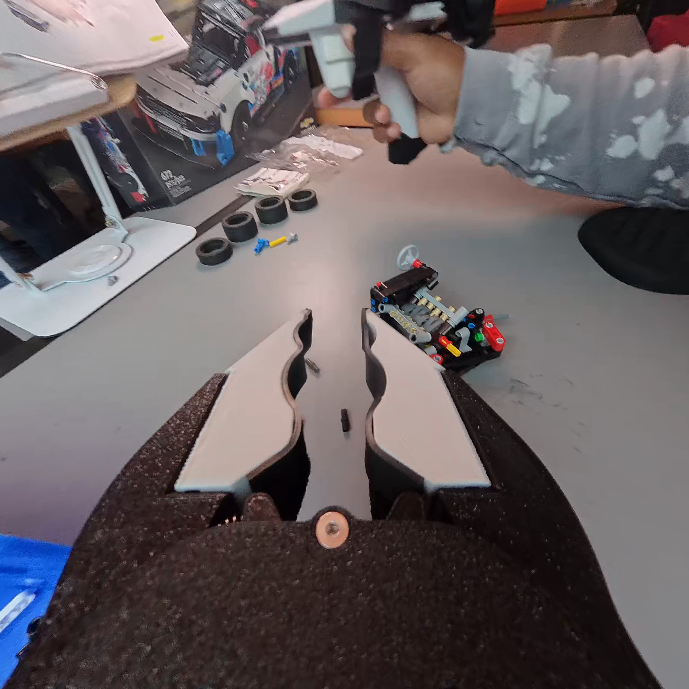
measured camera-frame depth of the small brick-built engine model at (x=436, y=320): 22 centimeters.
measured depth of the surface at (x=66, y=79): 28 centimeters.
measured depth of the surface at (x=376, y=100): 30 centimeters.
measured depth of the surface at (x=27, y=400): 25 centimeters.
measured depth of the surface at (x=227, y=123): 50 centimeters.
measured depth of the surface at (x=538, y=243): 32 centimeters.
